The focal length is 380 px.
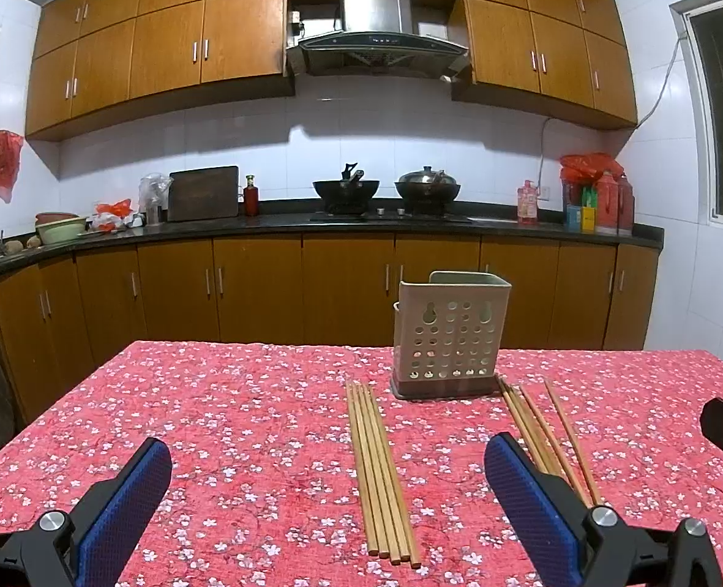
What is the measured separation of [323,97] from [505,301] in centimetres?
190.1

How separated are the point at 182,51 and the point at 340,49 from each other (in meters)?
0.783

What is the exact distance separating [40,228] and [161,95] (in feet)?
3.514

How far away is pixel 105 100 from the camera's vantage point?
147.0cm

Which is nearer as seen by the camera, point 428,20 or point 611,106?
point 611,106

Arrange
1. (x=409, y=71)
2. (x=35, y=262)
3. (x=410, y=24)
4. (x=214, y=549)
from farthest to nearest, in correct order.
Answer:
(x=409, y=71) → (x=410, y=24) → (x=35, y=262) → (x=214, y=549)

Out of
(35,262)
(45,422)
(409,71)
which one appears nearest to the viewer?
(45,422)

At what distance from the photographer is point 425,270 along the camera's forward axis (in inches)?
62.56

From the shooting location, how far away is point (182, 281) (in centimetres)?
152.3

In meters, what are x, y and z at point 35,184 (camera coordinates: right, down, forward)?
(-2.000, -0.760, 1.639)

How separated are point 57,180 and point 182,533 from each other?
268.2 centimetres

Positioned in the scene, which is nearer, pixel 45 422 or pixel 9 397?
pixel 45 422

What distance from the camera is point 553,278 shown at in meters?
1.636

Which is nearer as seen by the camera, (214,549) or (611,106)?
(214,549)

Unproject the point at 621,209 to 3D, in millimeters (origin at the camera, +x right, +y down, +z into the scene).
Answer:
(1523, -523, 1789)

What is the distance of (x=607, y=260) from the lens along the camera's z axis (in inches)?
64.16

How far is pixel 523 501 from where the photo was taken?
8.4cm

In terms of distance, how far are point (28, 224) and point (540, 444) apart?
2596 millimetres

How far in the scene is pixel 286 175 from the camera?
78.86 inches

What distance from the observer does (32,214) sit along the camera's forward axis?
5.349 feet

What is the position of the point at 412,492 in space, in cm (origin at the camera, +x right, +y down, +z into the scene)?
(4.6, 16.7, 28.7)

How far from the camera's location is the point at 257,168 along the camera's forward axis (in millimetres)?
1982

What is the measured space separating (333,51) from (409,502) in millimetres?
1813
